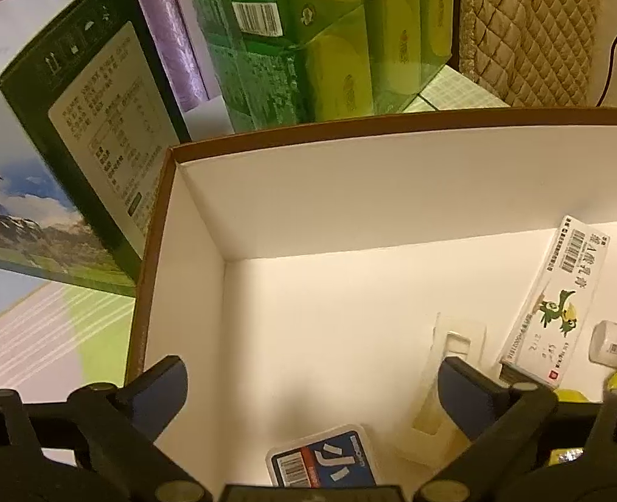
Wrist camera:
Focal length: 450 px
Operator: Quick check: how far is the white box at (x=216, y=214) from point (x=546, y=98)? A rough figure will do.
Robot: 0.66 meters
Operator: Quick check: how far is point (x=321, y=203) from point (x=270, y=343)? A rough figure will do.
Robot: 0.10 meters
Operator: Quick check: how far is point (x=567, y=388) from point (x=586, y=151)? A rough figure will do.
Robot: 0.15 meters
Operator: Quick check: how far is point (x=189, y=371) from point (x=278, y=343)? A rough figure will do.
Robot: 0.08 meters
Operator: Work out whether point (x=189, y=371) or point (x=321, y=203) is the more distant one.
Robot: Point (x=321, y=203)
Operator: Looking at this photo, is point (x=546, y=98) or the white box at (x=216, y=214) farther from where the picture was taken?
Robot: Point (x=546, y=98)
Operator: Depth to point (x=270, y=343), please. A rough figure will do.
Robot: 0.29 meters
